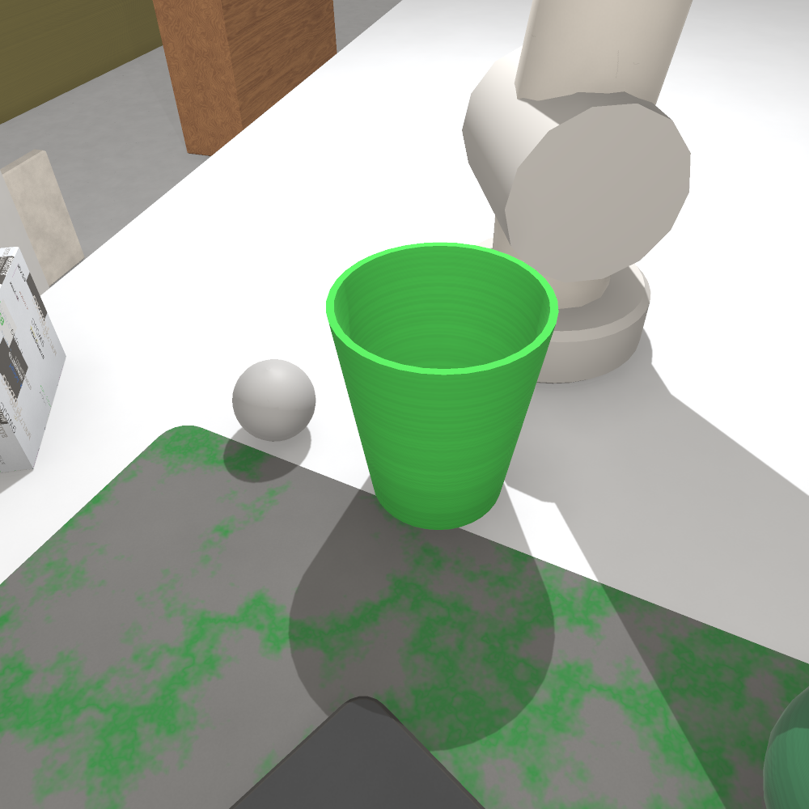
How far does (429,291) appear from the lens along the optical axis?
303mm

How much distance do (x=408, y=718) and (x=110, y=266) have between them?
0.365m

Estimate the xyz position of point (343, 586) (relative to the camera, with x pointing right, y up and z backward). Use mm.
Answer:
(-25, -74, -286)

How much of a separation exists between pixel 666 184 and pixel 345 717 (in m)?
0.257

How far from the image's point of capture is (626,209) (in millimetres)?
318

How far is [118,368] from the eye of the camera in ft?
1.289

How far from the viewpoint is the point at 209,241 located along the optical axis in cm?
49.6

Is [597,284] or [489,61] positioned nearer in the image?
[597,284]

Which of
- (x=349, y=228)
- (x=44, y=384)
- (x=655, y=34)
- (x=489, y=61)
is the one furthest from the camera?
(x=489, y=61)

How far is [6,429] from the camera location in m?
0.318

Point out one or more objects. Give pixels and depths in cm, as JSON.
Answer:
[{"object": "cup", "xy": [432, 414], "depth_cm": 24.6}]

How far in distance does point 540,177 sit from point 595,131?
0.028m

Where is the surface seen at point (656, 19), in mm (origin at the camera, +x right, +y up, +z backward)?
(100, 153, -279)

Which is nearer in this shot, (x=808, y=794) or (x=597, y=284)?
(x=808, y=794)

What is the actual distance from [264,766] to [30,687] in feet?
0.309

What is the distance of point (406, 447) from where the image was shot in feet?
0.867

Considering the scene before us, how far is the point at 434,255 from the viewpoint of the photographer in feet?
0.962

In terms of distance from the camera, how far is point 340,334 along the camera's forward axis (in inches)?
9.71
